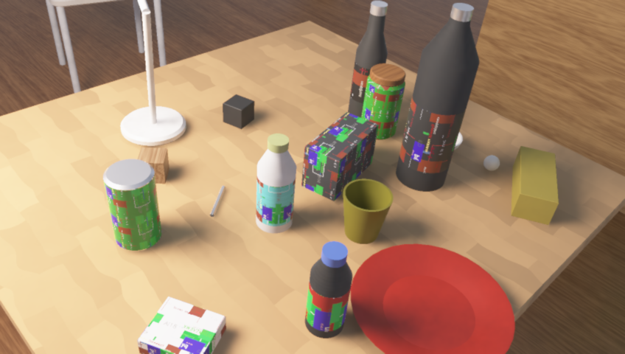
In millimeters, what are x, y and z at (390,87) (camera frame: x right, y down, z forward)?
(141, -161, 1001)

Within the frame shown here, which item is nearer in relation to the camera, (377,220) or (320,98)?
(377,220)

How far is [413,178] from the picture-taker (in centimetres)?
94.8

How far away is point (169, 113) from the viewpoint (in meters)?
1.05

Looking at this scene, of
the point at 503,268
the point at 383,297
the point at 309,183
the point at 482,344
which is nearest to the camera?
the point at 482,344

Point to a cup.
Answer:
(362,220)

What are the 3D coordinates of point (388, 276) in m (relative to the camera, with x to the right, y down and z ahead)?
(0.107, 0.141, 0.788)

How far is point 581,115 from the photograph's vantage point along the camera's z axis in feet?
6.82

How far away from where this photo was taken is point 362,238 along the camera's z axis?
836mm

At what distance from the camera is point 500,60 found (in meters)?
2.23

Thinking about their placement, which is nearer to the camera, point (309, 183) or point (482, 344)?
point (482, 344)

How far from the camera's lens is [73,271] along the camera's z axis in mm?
760

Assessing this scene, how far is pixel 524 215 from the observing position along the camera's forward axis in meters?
0.92

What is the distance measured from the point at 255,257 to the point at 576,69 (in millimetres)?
1686

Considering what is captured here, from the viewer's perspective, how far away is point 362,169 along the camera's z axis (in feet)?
3.22

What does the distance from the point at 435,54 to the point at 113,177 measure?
48.8 cm

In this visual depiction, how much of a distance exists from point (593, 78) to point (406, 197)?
55.39 inches

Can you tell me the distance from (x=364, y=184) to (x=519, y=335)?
1.05 meters
